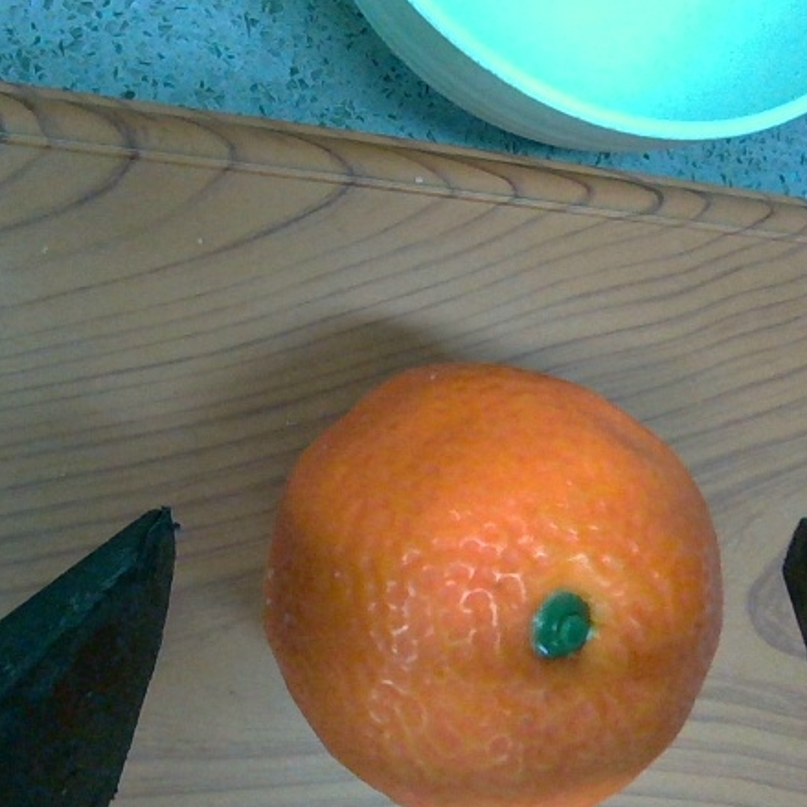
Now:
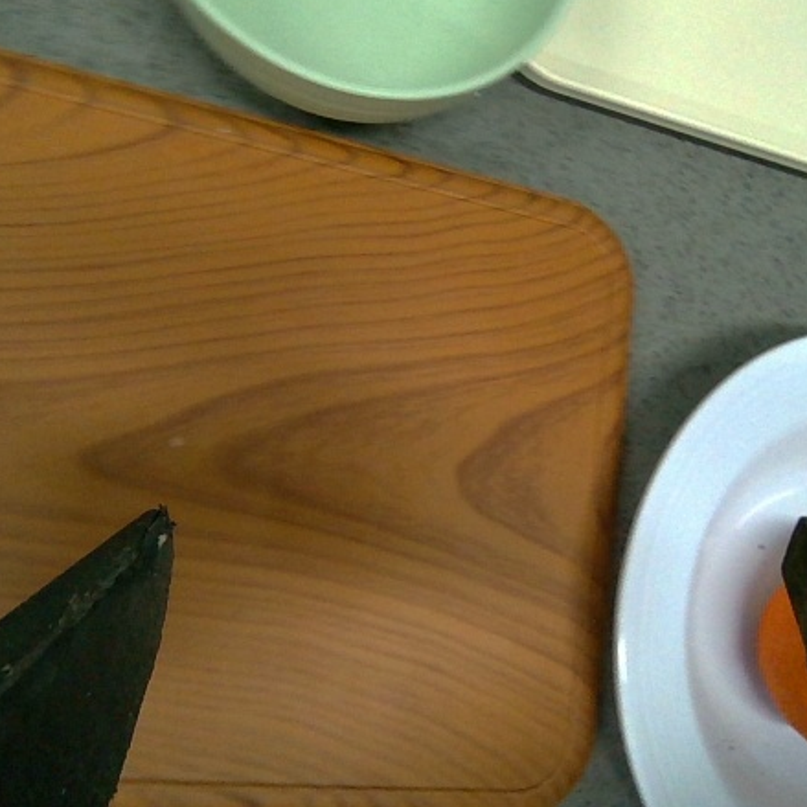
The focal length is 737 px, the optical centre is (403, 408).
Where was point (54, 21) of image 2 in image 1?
[154, 34]
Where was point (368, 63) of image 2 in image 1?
[594, 45]
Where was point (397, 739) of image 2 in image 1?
out of view
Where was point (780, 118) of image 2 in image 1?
out of view
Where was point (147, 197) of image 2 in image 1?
[329, 294]
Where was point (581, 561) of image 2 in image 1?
out of view
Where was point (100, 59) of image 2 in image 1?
[225, 85]
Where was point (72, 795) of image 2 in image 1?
on the gripper
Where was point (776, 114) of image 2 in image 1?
out of view
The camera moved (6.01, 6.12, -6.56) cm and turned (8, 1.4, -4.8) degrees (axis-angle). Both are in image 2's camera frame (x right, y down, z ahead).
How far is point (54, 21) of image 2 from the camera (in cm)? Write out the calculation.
In image 1: (154, 34)
Lens distortion: small
With the camera's turn undone = (154, 34) rotated by (-8, -1.4, 4.8) degrees = (176, 134)
Parallax in x = 176 - 54 = 122 px
Pixels from centre = 176 - 403 = -227 px
Depth = (focal length · move right - pixels from centre · move ahead) / parallax = (737 · 6.01 - (-227) · (-6.56)) / 122 = (4429.37 - 1489.12) / 122 = 2940.25 / 122 = 24.1 cm
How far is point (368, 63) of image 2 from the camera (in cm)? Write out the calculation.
In image 1: (594, 45)
Lens distortion: small
With the camera's turn undone = (594, 45) rotated by (-8, -1.4, 4.8) degrees = (589, 182)
Parallax in x = 589 - 368 = 221 px
Pixels from centre = 589 - 403 = 186 px
Depth = (focal length · move right - pixels from centre · move ahead) / parallax = (737 · 6.01 - 186 · (-6.56)) / 221 = (4429.37 - (-1220.16)) / 221 = 5649.53 / 221 = 25.6 cm
